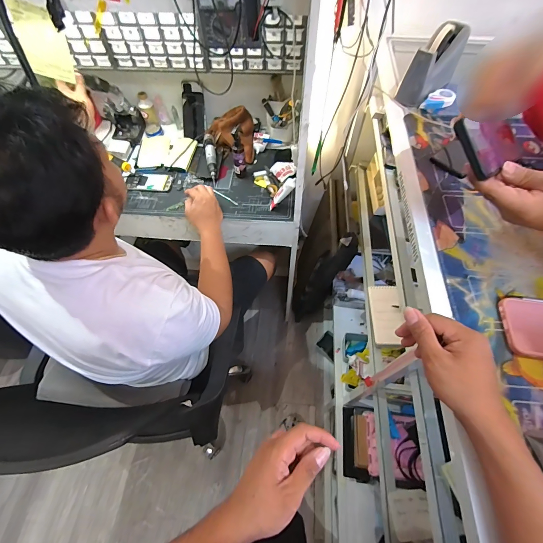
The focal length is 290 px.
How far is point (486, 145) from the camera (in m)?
0.38
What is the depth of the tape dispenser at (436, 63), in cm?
65.9
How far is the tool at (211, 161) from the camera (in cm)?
98.1
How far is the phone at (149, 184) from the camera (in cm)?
96.7
